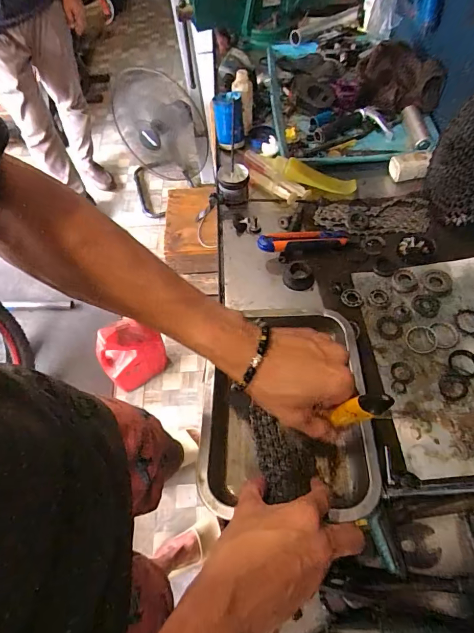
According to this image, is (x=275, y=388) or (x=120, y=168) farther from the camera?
(x=120, y=168)

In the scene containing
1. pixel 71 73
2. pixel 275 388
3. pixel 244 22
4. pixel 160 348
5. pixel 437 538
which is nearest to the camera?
pixel 275 388

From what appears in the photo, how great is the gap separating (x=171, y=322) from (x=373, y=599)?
32.2 centimetres

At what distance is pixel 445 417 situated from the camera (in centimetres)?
46.5

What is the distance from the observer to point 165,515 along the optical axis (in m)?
1.224

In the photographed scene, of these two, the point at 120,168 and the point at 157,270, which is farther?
the point at 120,168

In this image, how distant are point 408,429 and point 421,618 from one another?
18.3 cm

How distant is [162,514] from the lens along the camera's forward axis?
4.019 ft

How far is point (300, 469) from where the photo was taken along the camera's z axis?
417 mm

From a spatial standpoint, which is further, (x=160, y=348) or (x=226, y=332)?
(x=160, y=348)

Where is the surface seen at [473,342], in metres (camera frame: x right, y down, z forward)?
(0.313, 0.034, 0.508)

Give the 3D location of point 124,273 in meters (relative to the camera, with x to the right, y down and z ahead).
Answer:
(-0.092, -0.035, 0.314)

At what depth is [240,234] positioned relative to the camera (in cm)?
65.8

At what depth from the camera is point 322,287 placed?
1.903ft

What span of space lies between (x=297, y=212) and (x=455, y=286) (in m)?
0.276

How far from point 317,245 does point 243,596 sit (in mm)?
478

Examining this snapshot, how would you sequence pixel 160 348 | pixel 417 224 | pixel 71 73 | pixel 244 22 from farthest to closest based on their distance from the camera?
pixel 71 73
pixel 160 348
pixel 244 22
pixel 417 224

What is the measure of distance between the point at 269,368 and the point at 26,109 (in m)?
1.741

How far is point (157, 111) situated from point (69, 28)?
1.471 ft

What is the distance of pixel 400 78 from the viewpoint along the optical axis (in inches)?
28.94

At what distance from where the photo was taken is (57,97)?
5.768 ft

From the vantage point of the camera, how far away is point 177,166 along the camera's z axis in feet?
6.735

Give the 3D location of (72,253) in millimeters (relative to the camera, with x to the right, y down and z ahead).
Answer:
(-131, -50, 305)
